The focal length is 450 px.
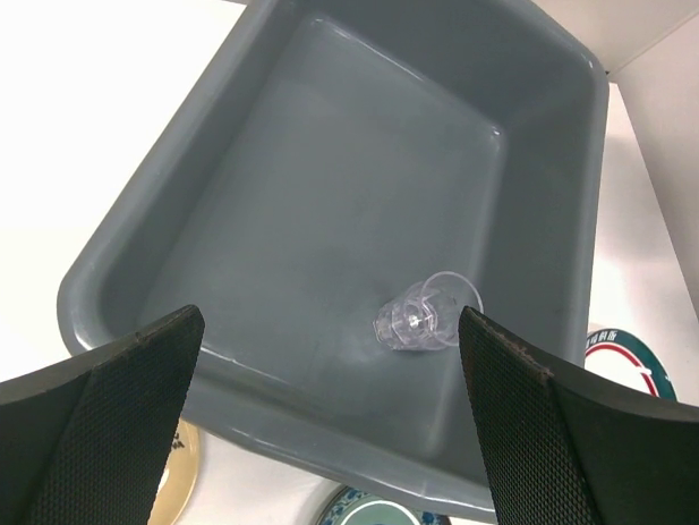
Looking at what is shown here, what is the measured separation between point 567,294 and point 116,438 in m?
0.390

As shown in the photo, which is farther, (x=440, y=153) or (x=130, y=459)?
(x=440, y=153)

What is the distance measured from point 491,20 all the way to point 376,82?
14.4 centimetres

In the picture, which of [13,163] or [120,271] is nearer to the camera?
[120,271]

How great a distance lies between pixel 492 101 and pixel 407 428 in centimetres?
42.3

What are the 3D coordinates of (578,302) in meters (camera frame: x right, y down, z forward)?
(0.200, 0.035, 0.389)

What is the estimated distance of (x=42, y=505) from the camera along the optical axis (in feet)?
0.238

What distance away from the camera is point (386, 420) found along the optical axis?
434mm

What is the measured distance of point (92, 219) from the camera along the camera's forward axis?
38.1 cm

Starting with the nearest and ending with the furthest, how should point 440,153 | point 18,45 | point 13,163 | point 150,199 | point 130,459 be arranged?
point 130,459
point 150,199
point 13,163
point 18,45
point 440,153

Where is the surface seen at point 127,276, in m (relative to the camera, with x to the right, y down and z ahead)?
(-0.146, 0.009, 0.290)

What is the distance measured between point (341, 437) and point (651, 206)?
27.65 inches

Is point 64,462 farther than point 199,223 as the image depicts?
No

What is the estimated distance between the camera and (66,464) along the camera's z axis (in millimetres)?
76

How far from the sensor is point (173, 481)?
13.64 inches

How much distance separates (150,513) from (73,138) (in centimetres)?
38.7

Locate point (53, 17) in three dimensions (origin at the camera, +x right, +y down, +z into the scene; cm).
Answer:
(-28.3, -23.4, 42.1)

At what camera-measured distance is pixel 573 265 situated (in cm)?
40.7

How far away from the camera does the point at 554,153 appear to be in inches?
20.09

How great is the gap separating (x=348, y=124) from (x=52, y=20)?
30.6cm

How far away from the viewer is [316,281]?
0.446m

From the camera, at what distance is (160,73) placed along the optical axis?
0.446 meters

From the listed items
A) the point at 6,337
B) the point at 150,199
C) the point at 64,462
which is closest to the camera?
the point at 64,462
